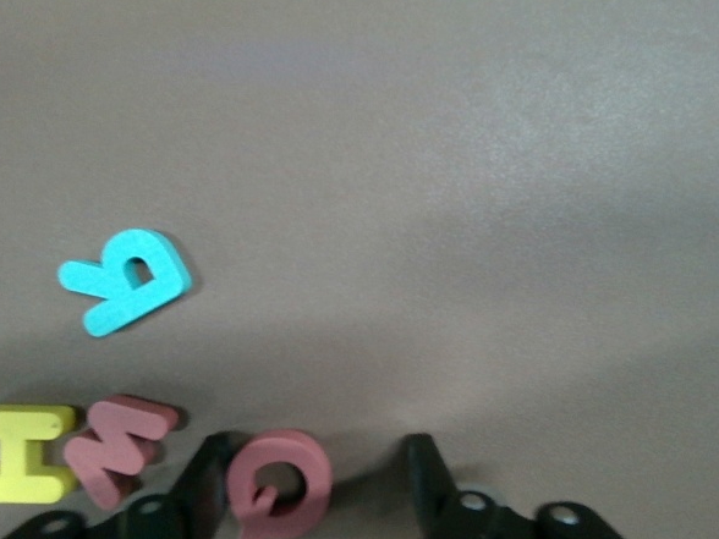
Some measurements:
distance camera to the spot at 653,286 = 14.7 cm
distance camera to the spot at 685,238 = 14.6 cm
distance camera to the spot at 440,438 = 14.9 cm
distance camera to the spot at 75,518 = 10.3 cm
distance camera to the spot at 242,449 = 14.3 cm
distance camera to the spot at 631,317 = 14.7 cm
